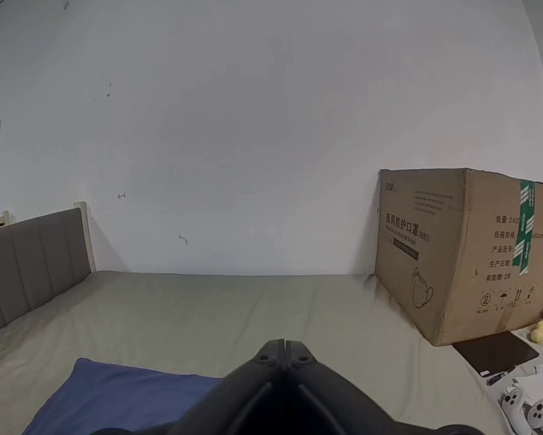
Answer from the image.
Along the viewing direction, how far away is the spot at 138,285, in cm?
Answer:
It's about 102.9 cm away.
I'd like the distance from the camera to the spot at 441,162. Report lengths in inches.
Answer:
That's 41.4 in.
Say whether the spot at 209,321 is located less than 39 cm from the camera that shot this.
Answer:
Nope
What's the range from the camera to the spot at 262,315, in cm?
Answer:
About 80.2 cm.
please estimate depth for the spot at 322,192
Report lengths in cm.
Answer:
Estimated at 111.9 cm.
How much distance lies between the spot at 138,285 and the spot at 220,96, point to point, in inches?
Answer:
Roughly 36.7 in in a straight line.
